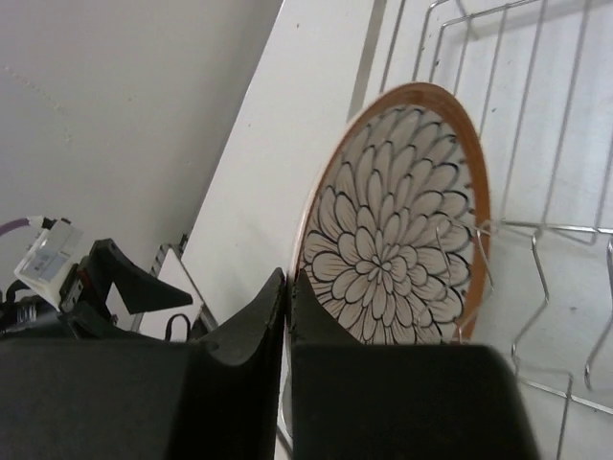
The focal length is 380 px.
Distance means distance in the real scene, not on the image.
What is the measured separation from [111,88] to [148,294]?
0.38 m

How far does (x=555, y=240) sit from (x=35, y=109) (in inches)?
27.64

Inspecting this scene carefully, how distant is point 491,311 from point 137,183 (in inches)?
26.03

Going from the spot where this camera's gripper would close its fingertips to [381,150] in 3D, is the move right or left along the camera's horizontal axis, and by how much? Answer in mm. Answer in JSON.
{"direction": "right", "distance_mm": 44}

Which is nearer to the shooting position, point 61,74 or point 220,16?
point 61,74

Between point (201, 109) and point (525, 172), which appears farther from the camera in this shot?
point (201, 109)

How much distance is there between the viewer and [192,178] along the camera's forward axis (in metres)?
0.80

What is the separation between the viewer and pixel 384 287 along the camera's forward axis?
0.21 m

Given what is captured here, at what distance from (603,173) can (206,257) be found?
59.9cm

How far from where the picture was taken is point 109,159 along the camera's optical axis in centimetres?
67.6

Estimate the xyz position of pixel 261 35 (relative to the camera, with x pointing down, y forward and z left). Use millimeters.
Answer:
(-379, 708, 85)

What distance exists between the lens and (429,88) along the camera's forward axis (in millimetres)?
187

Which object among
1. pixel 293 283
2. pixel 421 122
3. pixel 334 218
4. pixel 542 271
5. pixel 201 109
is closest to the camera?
pixel 293 283

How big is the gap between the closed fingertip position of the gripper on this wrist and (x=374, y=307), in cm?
7.7

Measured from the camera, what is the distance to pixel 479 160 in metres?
0.23

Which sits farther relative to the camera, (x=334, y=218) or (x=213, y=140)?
(x=213, y=140)

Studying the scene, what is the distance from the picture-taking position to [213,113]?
74.4cm

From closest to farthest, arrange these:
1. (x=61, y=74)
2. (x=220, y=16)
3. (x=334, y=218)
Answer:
(x=334, y=218), (x=61, y=74), (x=220, y=16)

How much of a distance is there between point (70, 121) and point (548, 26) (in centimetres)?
66.1

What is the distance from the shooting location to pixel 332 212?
175 millimetres

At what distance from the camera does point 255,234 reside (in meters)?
0.60

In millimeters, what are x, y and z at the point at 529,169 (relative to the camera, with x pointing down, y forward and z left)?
(-58, 322, -193)

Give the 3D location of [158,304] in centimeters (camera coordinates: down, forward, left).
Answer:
(8.3, 45.3, 18.0)

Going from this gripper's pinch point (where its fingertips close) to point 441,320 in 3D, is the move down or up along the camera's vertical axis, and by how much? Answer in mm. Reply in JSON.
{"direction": "down", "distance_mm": 40}

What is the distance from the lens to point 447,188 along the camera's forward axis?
0.23 meters

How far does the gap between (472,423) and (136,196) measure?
804 millimetres

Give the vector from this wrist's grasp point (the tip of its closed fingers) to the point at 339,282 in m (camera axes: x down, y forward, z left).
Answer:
(0.006, 0.037, -0.023)
